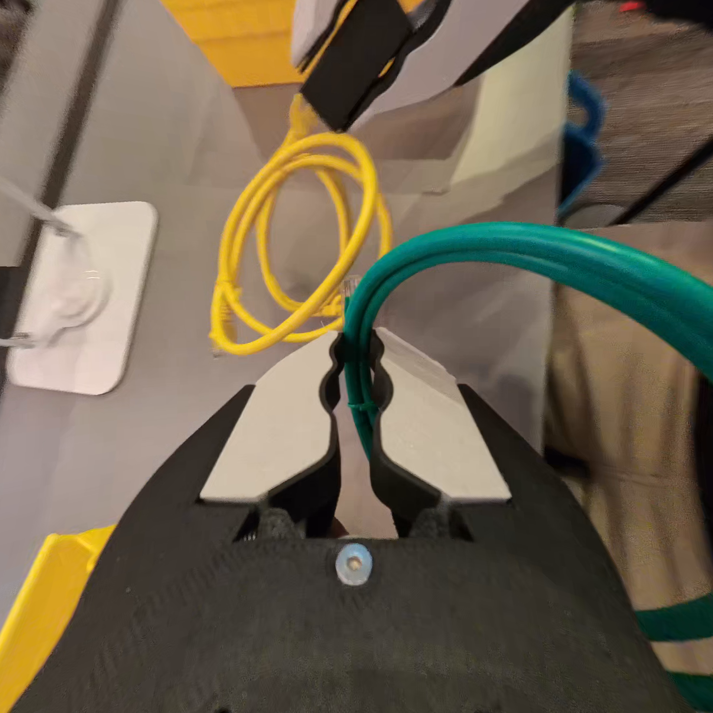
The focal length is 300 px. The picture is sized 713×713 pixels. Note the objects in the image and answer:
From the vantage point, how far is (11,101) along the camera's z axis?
0.450m

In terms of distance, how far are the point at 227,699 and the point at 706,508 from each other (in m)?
0.286

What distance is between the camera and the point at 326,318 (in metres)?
0.272

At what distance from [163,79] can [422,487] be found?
0.560 meters

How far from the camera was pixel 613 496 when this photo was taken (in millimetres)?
232

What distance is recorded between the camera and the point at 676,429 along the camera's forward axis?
20.5 centimetres

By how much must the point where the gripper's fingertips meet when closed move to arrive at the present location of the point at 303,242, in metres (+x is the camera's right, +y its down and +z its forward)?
(-0.053, -0.103, 0.155)

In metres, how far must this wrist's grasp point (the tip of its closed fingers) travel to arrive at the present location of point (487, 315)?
0.152

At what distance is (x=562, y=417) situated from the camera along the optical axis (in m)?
0.270

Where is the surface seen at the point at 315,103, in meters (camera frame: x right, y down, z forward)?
(-0.020, -0.122, 0.144)

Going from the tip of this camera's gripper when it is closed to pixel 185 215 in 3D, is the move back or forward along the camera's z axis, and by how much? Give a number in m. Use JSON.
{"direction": "forward", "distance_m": 0.195}

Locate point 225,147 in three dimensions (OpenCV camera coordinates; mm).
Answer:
(-149, -237, 340)

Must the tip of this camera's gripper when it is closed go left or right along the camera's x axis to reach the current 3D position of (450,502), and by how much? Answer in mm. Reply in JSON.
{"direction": "right", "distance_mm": 19}

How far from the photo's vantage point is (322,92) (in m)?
0.141

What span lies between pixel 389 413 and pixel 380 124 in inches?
12.87

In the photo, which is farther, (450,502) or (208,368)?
(208,368)

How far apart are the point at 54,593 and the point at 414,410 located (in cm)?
28.6

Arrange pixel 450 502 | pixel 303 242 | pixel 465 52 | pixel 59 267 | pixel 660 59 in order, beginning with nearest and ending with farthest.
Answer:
pixel 450 502
pixel 465 52
pixel 303 242
pixel 59 267
pixel 660 59

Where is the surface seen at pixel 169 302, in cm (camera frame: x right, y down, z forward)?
(-20.2, -5.8, 32.3)

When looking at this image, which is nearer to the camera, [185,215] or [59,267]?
[185,215]

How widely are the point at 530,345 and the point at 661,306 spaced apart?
203 millimetres

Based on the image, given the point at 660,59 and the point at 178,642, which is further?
the point at 660,59

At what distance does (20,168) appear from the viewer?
16.51 inches

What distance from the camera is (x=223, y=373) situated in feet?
0.967

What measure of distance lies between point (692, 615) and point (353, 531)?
213mm

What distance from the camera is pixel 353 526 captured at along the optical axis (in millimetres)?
245

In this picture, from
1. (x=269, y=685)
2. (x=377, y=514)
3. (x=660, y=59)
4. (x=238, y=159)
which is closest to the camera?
(x=269, y=685)
